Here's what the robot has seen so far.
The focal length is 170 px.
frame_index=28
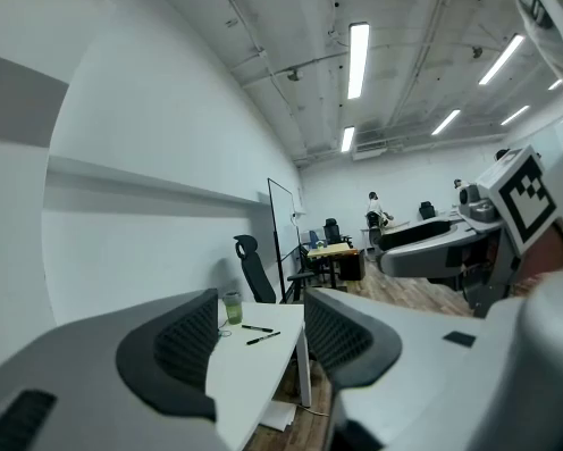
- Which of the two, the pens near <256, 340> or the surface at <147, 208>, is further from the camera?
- the surface at <147, 208>
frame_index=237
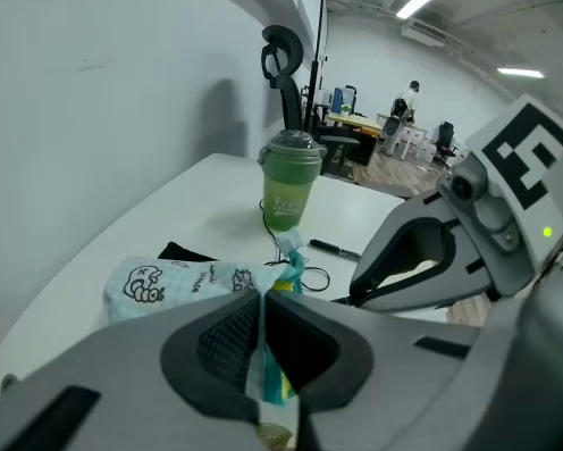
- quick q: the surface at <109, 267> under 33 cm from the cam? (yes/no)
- yes
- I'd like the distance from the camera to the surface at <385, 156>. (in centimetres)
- 324.6 cm
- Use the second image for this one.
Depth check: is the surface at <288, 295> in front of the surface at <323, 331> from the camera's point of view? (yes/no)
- no
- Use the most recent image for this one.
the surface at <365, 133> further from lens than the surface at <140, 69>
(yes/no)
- yes
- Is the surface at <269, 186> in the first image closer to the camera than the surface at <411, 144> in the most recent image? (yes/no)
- yes
